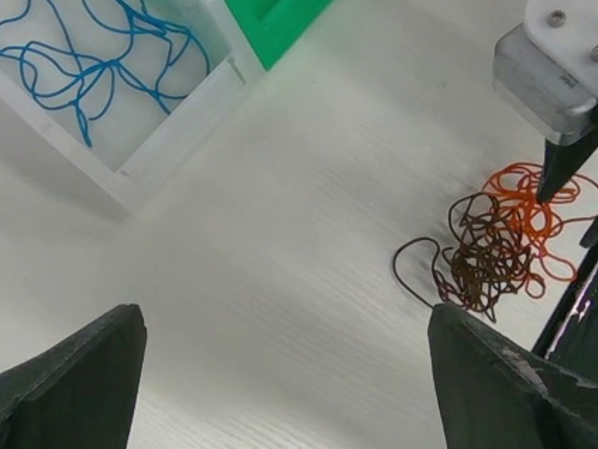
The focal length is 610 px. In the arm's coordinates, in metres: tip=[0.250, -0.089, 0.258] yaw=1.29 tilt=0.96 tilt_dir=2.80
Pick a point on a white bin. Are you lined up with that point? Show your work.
White bin: pixel (140, 160)
Going straight down, the gripper lands at: (257, 298)
Offset right in the picture ~ -0.069 m
Offset up in the picture ~ 0.081 m
Picture right, in the arm's axes = (cos(yaw), sin(yaw)) = (cos(1.29), sin(1.29)) = (0.277, 0.961)
Picture up, in the arm's axes = (-sin(yaw), cos(yaw)) = (-0.961, 0.277)
Move = offset right * picture right + offset up * picture up = -0.069 * (0.277, 0.961) + 0.081 * (-0.961, 0.277) = (-0.097, -0.044) m
Target = tip + move = (0.250, -0.089) + (-0.097, -0.044) = (0.153, -0.133) m
Distance to move = sqrt((-0.097)**2 + (-0.044)**2) = 0.107 m
Lined up (within 0.02 m)? 0.107 >= 0.02, so no
